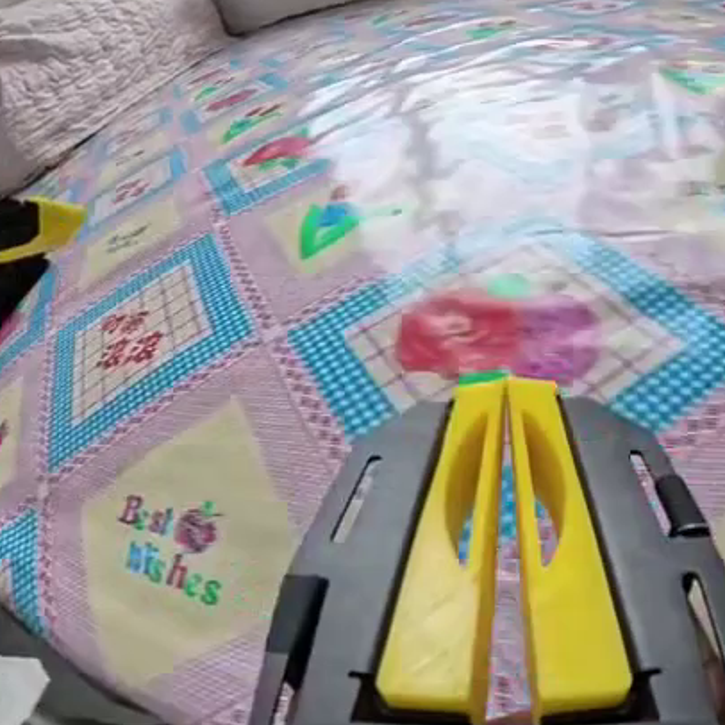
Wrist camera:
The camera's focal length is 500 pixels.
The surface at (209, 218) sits 605mm from the camera.
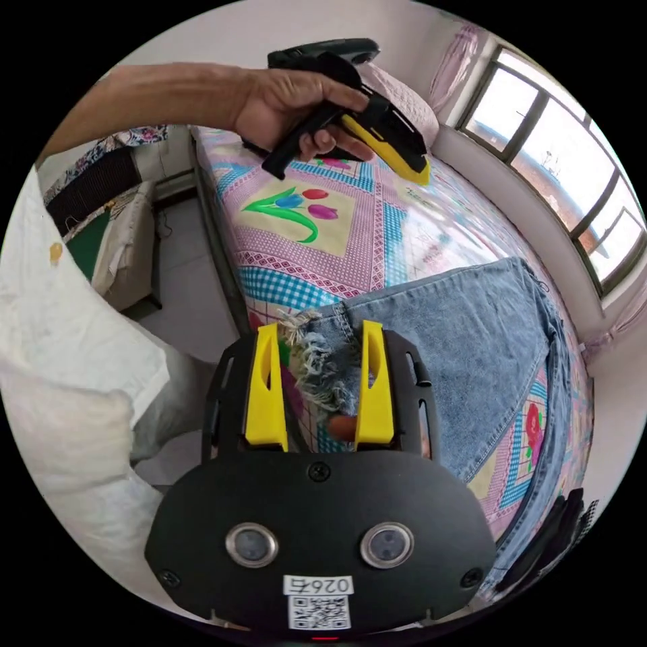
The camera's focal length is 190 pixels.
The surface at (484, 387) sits 179mm from the camera.
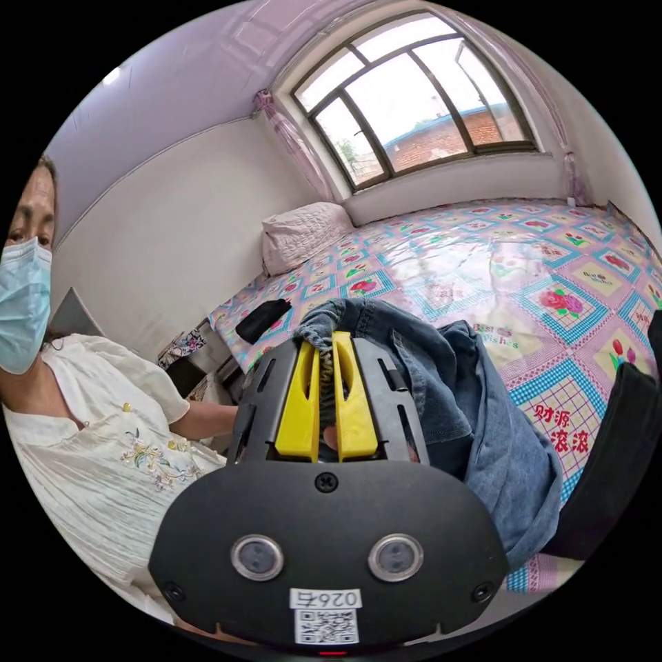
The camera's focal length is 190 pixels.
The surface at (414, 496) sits 39mm from the camera.
